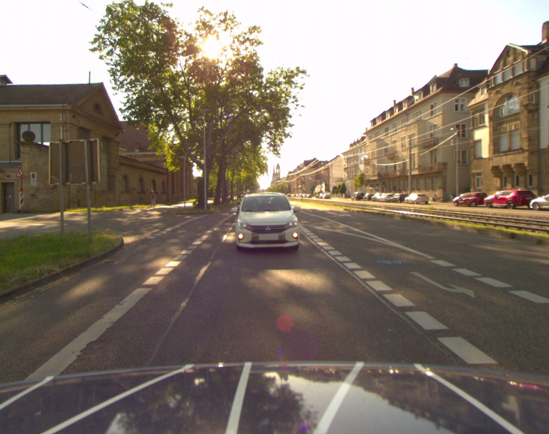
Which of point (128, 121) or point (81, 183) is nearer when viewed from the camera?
point (81, 183)

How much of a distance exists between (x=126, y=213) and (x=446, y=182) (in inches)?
1703

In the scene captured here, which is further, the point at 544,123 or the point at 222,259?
the point at 544,123

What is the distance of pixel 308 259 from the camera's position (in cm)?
817

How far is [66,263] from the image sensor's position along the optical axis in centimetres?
690

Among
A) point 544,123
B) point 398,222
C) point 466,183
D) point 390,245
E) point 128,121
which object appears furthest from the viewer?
point 466,183

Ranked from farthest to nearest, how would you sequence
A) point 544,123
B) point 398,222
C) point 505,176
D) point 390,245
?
point 505,176, point 544,123, point 398,222, point 390,245

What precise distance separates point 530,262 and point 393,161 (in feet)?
200

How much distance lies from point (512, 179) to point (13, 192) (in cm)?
4385

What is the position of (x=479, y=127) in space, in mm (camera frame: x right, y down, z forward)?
(23642, -10589, 40453)

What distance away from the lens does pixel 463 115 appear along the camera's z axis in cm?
4783

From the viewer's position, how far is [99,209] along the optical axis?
2593 centimetres

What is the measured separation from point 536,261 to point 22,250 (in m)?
11.9

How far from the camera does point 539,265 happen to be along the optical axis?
7.14 meters

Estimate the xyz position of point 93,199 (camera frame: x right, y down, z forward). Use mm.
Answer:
(-15979, -1581, 27550)

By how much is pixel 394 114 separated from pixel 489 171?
93.6ft

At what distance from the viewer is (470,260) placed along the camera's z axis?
308 inches

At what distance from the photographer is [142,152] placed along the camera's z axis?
51641 mm

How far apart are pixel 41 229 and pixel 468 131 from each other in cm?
5227

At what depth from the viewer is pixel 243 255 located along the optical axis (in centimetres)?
855

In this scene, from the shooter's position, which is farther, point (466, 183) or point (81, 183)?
point (466, 183)

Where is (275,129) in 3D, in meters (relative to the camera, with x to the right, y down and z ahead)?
(-0.13, -10.16, 37.89)

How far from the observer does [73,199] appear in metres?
24.1
